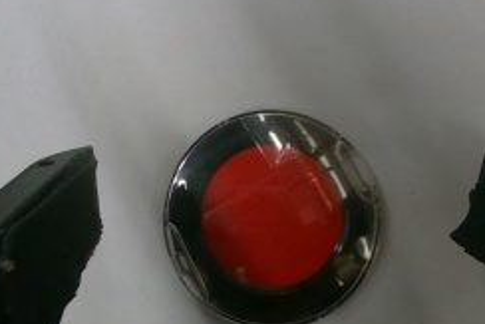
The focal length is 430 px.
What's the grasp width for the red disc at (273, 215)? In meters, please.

~0.040 m

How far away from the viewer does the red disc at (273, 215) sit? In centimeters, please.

~12.3 cm

